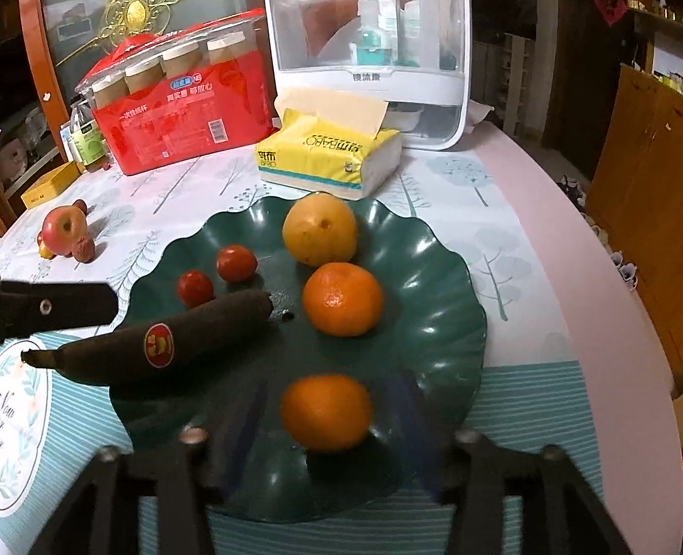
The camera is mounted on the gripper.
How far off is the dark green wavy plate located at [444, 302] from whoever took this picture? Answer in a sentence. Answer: The z-distance from the camera to the dark green wavy plate located at [444, 302] is 0.188m.
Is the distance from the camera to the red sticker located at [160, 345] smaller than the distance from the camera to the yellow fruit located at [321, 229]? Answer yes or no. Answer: Yes.
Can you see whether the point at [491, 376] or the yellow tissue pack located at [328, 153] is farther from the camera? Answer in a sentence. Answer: Of the two, the point at [491, 376] and the yellow tissue pack located at [328, 153], the farther is the yellow tissue pack located at [328, 153].
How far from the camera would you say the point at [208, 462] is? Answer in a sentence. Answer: Seen from the camera, the point at [208, 462] lies at a depth of 0.064m.
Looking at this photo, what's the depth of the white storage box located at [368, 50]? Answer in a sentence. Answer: The white storage box located at [368, 50] sits 0.304m from the camera.
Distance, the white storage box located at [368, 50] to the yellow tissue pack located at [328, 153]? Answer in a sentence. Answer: Measured in 3D, the distance from the white storage box located at [368, 50] to the yellow tissue pack located at [328, 153] is 0.172m.
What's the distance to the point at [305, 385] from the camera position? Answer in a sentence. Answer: The depth of the point at [305, 385] is 0.130m.
